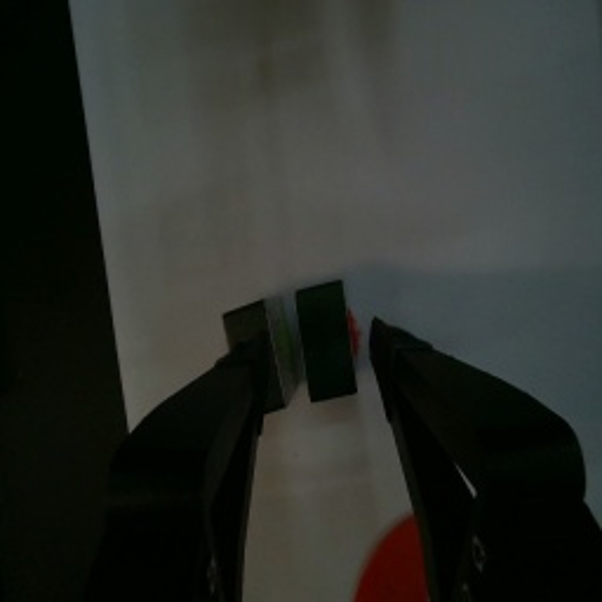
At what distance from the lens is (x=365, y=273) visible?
0.593 feet

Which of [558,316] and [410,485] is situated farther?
[558,316]

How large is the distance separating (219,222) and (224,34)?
0.072m

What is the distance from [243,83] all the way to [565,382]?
190 millimetres

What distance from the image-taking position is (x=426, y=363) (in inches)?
4.12

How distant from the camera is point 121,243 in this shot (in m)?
0.199

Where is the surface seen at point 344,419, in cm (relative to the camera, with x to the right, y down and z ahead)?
(2.1, 4.4, 18.4)

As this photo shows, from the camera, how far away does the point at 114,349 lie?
20.1 centimetres

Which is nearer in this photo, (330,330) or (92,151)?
(330,330)

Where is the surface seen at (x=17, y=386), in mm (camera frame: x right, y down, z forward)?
(-165, 37, 210)

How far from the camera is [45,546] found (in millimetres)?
211

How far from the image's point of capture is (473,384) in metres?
0.091

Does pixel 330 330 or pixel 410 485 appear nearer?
pixel 410 485

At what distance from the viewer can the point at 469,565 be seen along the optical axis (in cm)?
8.2

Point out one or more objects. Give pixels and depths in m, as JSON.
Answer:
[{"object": "red knife", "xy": [398, 560], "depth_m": 0.181}]

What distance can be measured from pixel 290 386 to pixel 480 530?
105 mm

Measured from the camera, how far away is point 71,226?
203 millimetres
